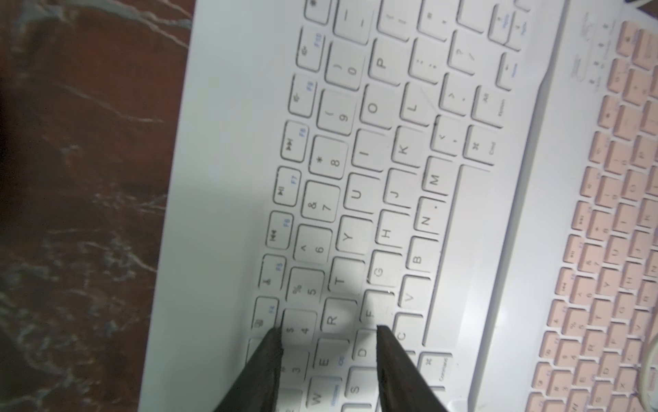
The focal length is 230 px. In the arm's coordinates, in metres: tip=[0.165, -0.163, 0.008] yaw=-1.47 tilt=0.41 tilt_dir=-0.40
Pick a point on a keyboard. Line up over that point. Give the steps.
Keyboard: pixel (590, 319)
Going straight down, the gripper lands at: (328, 335)
Offset right in the image ≈ 0.134 m
Offset up in the image ≈ -0.007 m (measured parallel to the ground, though from here the point appears above the landing spot)
Image right, in the arm's axes = (cos(yaw), sin(yaw)) = (cos(-1.47), sin(-1.47)) = (0.101, -0.995)
Image up, in the arm's axes = (-sin(yaw), cos(yaw)) = (0.995, 0.101)
Move = offset right × image right + offset up × image up = 0.134 × (0.101, -0.995) + (-0.007) × (0.995, 0.101) = (0.007, -0.134) m
Target = tip + move = (0.165, -0.163) + (0.007, -0.134) = (0.172, -0.297) m
Length of the move = √(0.007² + (-0.134)²) = 0.134 m
Lined up to begin with (within 0.02 m)? 0.134 ≥ 0.02, so no
